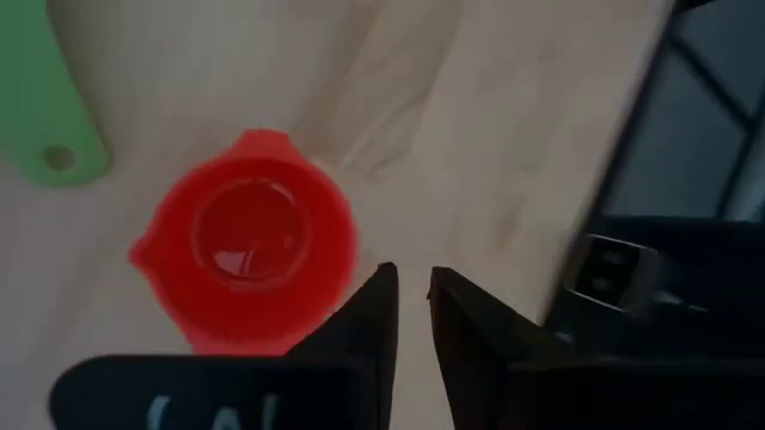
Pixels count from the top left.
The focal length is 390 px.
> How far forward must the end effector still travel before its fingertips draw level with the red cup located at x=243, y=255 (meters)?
0.069
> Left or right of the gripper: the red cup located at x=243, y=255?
left
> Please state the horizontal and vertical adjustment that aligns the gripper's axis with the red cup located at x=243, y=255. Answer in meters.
left: 0.077; down: 0.023
